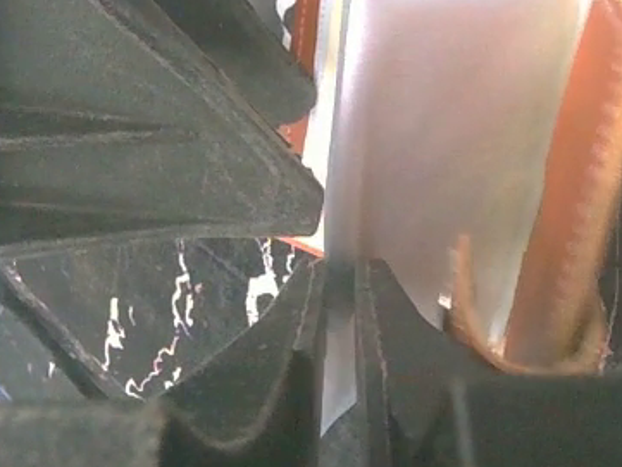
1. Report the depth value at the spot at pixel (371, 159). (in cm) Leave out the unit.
13.6
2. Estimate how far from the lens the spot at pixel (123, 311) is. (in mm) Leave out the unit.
329
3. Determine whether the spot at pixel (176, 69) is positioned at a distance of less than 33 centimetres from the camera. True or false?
True
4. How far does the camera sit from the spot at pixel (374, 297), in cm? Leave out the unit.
11.7
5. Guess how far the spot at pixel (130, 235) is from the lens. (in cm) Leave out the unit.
15.2
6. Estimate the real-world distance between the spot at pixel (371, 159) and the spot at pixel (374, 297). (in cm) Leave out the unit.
3.0
